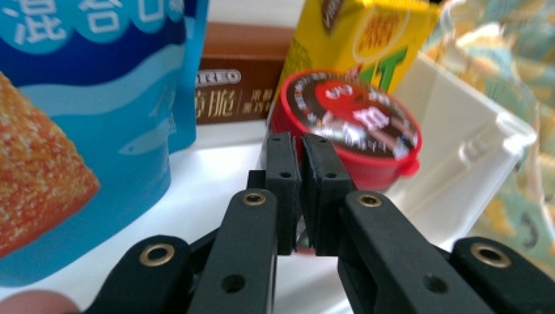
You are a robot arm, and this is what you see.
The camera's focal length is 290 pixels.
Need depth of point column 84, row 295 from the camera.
0.116 m
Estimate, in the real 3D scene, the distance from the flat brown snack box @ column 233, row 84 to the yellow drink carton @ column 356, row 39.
0.081 m
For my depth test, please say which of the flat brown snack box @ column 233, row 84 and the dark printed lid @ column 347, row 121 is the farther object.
the flat brown snack box
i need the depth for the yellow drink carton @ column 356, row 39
0.139 m
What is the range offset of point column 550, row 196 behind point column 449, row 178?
0.023 m
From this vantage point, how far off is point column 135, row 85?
0.095 m
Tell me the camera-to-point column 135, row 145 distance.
0.109 m
